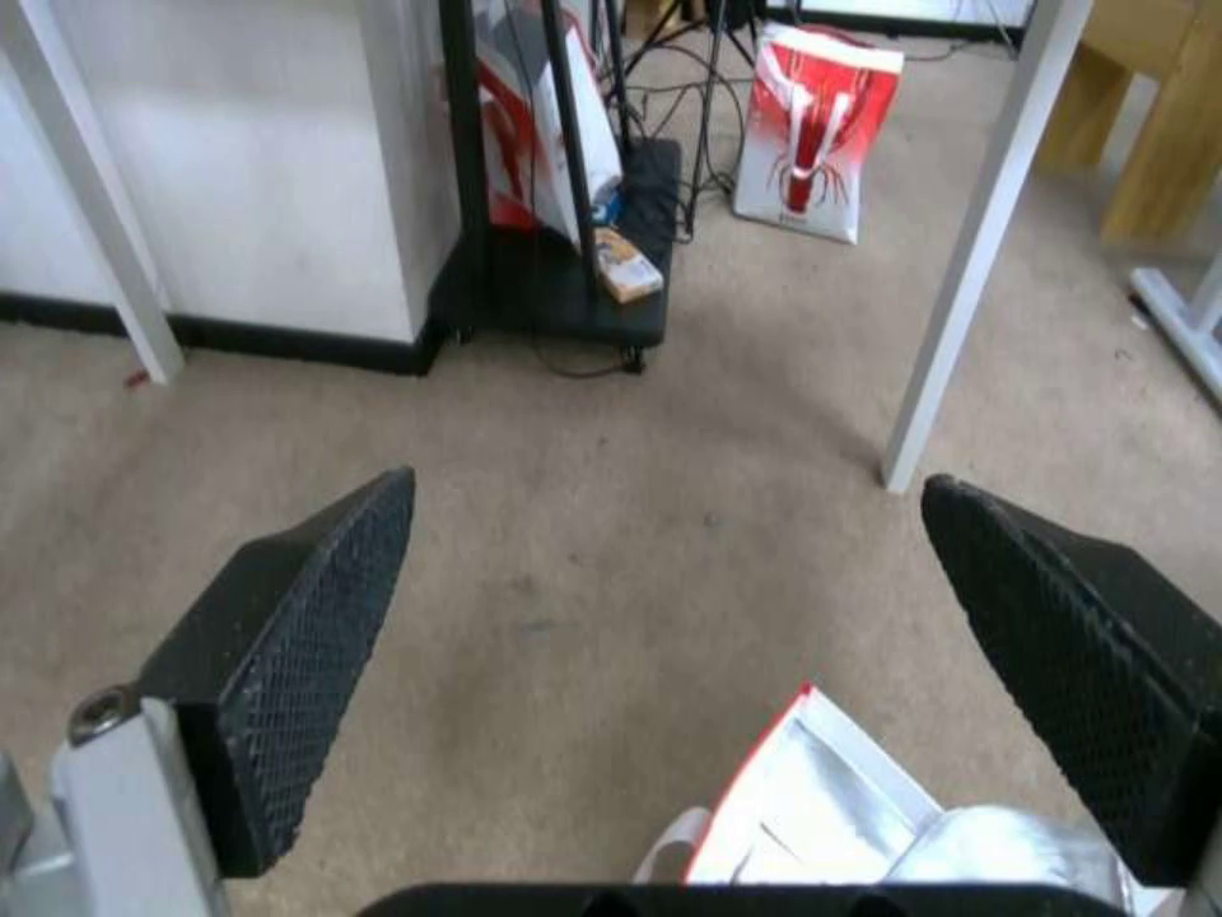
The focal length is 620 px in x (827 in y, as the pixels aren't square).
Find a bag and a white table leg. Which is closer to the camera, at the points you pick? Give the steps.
Bag: at (825, 87), depth ~ 128.1 cm
White table leg: at (57, 103), depth ~ 81.9 cm
Depths: 81.9 < 128.1
Answer: white table leg
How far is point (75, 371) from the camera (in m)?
1.04
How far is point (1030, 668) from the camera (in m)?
0.09
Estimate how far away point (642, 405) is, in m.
1.04
